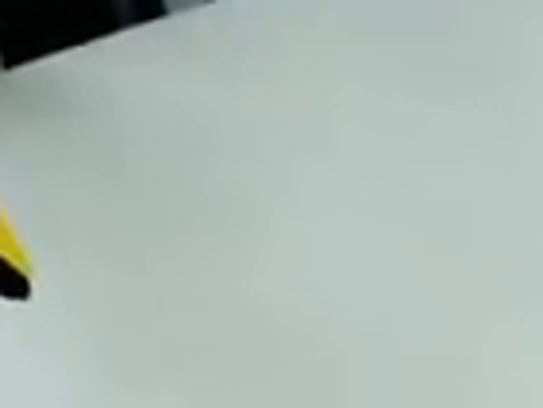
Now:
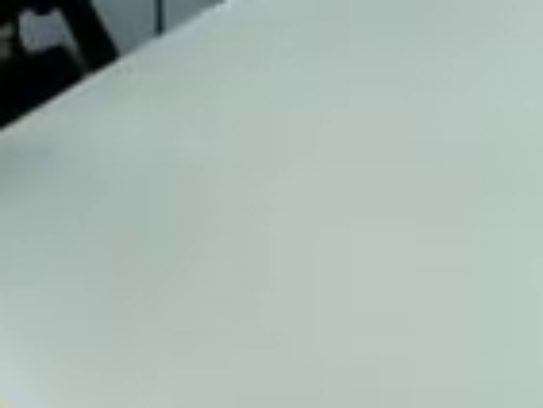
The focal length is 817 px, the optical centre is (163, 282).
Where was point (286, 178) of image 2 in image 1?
[314, 179]
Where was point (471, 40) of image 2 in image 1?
[515, 87]
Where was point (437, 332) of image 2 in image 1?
[429, 364]
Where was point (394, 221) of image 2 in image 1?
[409, 247]
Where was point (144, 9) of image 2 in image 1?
out of view
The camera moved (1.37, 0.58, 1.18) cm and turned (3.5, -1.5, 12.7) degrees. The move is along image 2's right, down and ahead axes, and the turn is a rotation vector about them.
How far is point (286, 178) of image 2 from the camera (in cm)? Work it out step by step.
Match in image 1: (314, 179)
Lens distortion: small
Corrected for the turn = (314, 179) rotated by (-3.5, 1.5, -12.7) degrees = (314, 196)
Disparity in x = 314 - 286 = 28 px
Pixels from centre = 314 - 163 = 151 px
Depth = (focal length * move right - pixels from centre * move ahead) / disparity = (817 * 1.37 - 151 * 1.18) / 28 = (1119.29 - 178.18) / 28 = 941.11 / 28 = 33.6 cm
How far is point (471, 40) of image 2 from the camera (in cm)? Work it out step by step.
Match in image 1: (515, 87)
Lens distortion: too large to triangulate
Depth by eye ~ 39.8 cm
